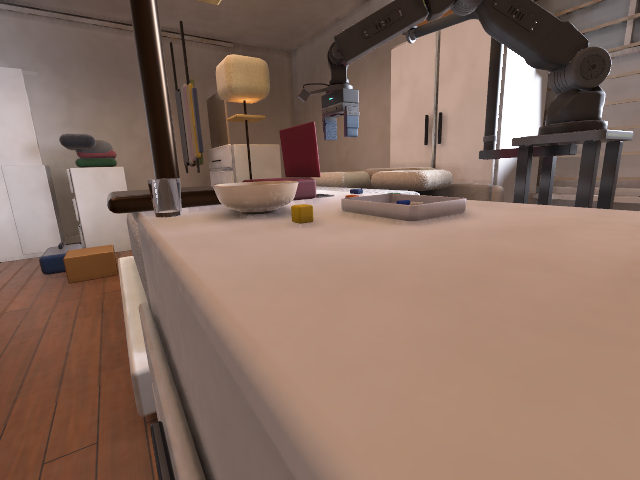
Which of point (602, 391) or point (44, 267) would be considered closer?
point (602, 391)

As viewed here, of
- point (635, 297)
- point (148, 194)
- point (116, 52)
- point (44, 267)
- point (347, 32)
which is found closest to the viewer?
point (635, 297)

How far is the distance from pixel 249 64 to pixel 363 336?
3299 millimetres

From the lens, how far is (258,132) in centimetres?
515.2

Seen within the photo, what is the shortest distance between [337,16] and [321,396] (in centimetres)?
487.2

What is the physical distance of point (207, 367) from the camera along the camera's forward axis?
0.867 feet

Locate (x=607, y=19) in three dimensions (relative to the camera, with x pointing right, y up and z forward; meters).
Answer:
(1.787, 1.371, 2.000)

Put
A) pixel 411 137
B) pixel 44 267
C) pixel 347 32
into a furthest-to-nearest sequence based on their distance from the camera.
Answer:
pixel 44 267 > pixel 411 137 > pixel 347 32

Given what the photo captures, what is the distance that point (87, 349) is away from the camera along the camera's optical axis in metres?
1.632

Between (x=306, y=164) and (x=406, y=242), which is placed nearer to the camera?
(x=406, y=242)

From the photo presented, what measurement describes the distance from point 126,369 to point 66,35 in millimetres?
4270

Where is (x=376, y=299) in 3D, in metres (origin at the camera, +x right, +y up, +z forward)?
(0.032, -0.034, 0.181)

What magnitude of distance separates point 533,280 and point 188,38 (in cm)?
536.5

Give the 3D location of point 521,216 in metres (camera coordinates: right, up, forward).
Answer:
(0.269, 0.031, 0.430)

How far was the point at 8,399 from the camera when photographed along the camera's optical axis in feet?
4.209

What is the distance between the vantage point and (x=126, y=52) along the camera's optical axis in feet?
13.328

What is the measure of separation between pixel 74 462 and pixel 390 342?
1322 millimetres

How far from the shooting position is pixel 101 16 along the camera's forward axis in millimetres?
3811

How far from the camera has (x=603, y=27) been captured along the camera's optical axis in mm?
1994

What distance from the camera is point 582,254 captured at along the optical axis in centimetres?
25.1

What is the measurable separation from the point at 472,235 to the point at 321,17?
4.660m

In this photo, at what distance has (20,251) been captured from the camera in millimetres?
3488

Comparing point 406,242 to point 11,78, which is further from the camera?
point 11,78
